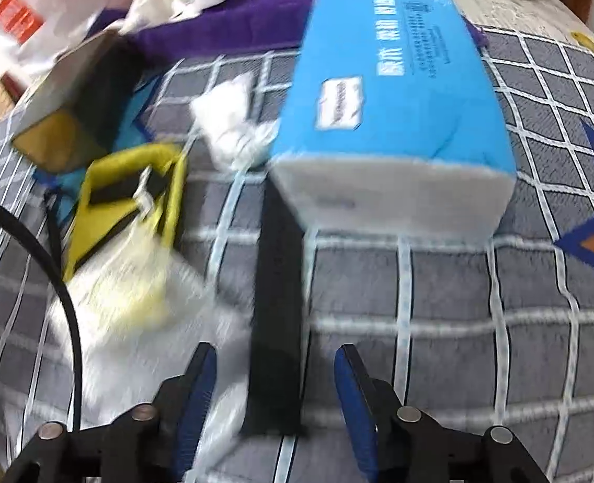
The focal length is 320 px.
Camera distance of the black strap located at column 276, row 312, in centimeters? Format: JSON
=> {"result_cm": 13.4}
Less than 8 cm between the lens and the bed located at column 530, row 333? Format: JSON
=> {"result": false}
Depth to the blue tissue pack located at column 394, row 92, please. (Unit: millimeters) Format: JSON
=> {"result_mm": 104}
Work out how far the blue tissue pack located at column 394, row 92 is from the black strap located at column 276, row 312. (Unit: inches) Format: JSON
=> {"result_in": 3.9}
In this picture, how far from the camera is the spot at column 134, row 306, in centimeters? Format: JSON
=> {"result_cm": 12.7}
